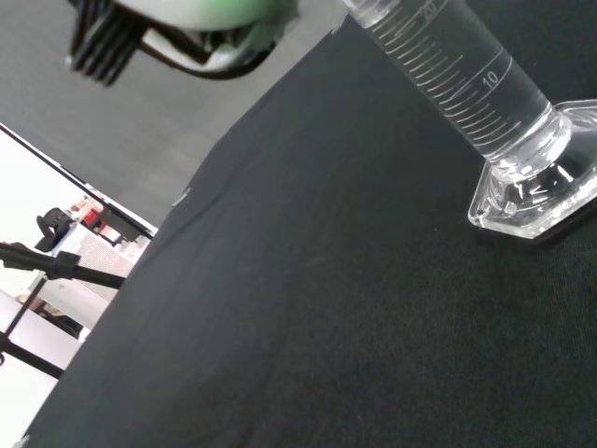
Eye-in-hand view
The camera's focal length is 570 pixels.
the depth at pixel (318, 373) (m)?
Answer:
About 0.229 metres from the camera.
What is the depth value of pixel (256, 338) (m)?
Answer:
Looks like 0.300 metres.
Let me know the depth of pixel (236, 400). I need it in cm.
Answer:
Somewhere near 27.1 centimetres.
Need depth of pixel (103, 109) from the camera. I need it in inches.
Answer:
Approximately 80.0 inches.
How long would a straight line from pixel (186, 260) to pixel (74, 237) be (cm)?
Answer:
Straight line: 233.7 centimetres.
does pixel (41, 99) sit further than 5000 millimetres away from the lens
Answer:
no
